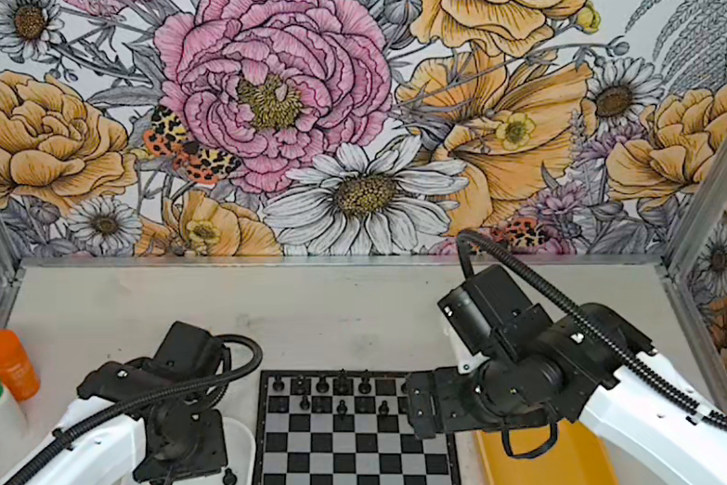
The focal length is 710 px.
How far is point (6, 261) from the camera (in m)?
1.258
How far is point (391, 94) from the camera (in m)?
1.048
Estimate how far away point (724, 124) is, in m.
1.083
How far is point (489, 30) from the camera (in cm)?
97.6
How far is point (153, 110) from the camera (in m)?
1.066
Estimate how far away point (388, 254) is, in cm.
128.4
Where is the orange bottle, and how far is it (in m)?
(8, 359), 1.002 m
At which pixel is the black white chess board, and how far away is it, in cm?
(342, 463), 97.0 cm
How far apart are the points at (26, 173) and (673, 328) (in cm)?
109.5
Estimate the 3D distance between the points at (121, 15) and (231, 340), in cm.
50.6
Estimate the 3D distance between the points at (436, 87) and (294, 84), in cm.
20.9
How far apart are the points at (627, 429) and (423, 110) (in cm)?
68.9
